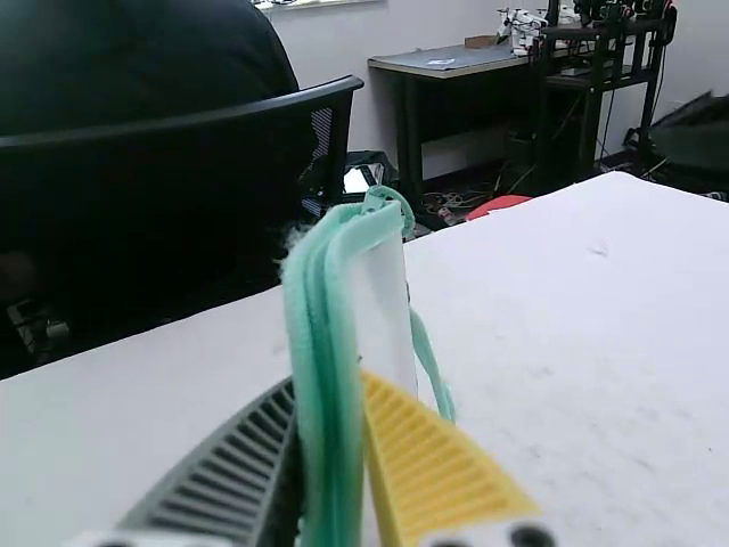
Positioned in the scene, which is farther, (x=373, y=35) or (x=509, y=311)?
(x=373, y=35)

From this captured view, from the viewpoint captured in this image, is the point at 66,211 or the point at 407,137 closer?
the point at 66,211

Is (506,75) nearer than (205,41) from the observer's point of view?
No

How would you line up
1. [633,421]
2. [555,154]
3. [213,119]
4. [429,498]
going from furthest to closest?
[555,154]
[213,119]
[633,421]
[429,498]

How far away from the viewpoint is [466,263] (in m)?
0.523

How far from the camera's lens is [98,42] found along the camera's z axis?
684 mm

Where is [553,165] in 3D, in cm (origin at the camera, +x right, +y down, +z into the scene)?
(76.5, -43.4, 209.4)

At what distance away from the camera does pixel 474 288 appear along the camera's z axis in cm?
48.2

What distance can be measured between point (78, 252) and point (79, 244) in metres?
0.015

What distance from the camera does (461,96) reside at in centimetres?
218.1

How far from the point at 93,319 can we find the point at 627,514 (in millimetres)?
706

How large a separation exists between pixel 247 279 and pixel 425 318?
1.330ft

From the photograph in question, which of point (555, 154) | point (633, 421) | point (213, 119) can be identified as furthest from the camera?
point (555, 154)

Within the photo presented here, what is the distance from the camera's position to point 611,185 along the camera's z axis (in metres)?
0.645

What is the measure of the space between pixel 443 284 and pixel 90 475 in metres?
0.326

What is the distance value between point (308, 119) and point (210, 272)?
26.2cm

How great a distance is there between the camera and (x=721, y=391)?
1.134 feet

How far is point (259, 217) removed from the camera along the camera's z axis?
0.738 m

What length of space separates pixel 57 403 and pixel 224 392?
14.2 centimetres

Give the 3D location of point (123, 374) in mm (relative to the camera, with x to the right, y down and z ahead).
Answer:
(-205, 86, 439)

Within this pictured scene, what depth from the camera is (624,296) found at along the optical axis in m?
0.446

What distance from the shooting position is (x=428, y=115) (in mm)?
2169

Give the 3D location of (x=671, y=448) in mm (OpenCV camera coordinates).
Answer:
(186, 106, 312)
